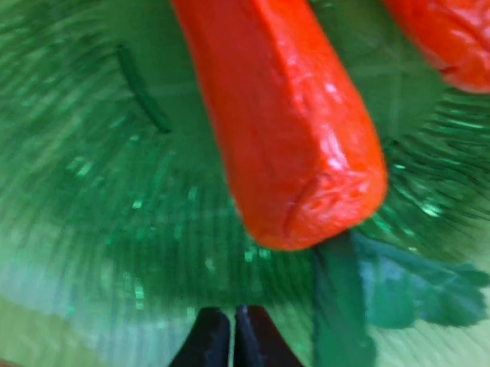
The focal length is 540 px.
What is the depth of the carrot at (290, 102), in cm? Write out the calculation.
Physical size ~ 3.5 cm
Edges: (213, 127), (352, 83)
Size in the image = sqrt((352 - 213)**2 + (127 - 83)**2) = 146 px
Distance from the camera = focal length * physical size / size in the image = 540 * 3.5 / 146 = 12.9 cm
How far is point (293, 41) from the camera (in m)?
0.116
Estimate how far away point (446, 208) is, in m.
0.179
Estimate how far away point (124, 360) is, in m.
0.155
